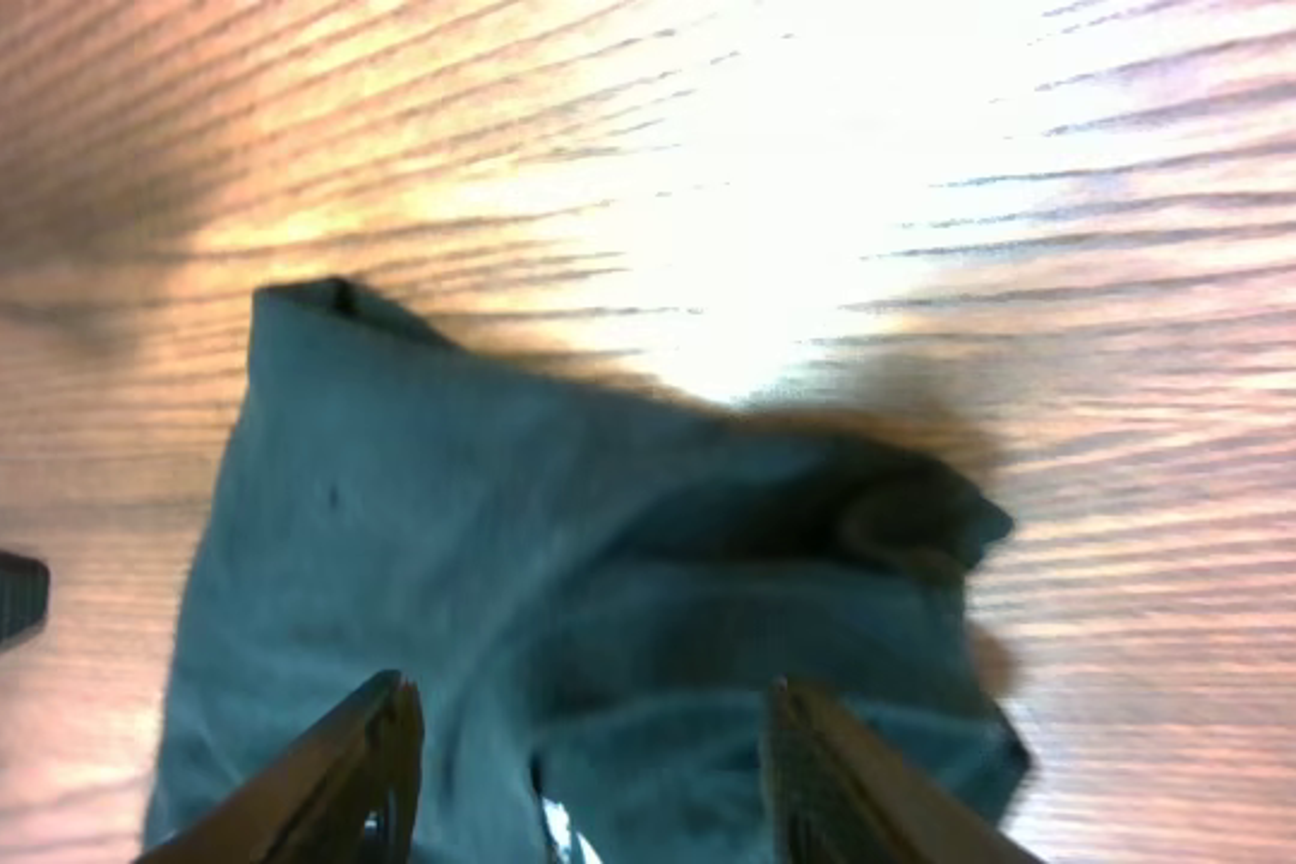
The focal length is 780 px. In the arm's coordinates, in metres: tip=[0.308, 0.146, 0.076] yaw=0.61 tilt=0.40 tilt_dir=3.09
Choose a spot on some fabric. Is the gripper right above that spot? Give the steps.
Fabric: at (560, 543)
Where the gripper would land: (697, 539)
Error right in the picture ≈ -0.028 m
Error up in the picture ≈ -0.002 m
Picture right, in the arm's axes = (cos(yaw), sin(yaw)) = (cos(0.61), sin(0.61)) = (0.820, 0.573)
Picture up, in the arm's axes = (-sin(yaw), cos(yaw)) = (-0.573, 0.820)
Move = error right × picture right + error up × picture up = -0.028 × (0.820, 0.573) + (-0.002) × (-0.573, 0.820) = (-0.022, -0.018) m
Target = tip + move = (0.308, 0.146) + (-0.022, -0.018) = (0.286, 0.128) m
Length of the move = √((-0.022)² + (-0.018)²) = 0.028 m
Lined up (within 0.02 m)? 0.028 ≥ 0.02, so no
